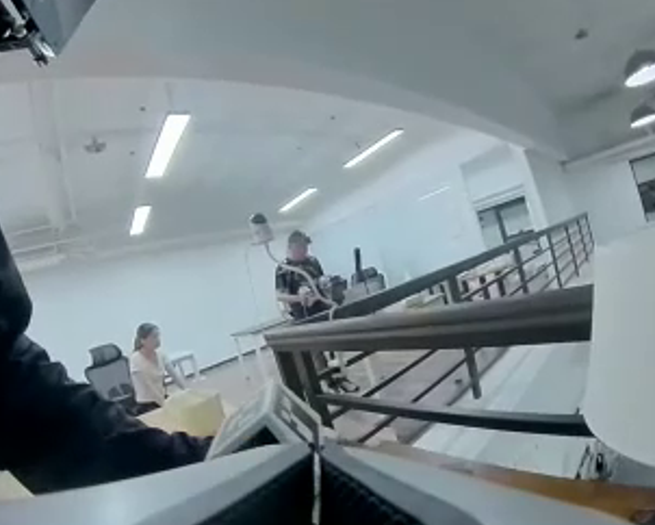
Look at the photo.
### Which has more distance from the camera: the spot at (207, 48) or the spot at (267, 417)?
The spot at (207, 48)

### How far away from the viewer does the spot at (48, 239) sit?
~4.52 m

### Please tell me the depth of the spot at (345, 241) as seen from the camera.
~6.25 m

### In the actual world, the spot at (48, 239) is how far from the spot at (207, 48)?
~5.37 m

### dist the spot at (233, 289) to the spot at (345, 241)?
~2.34 m

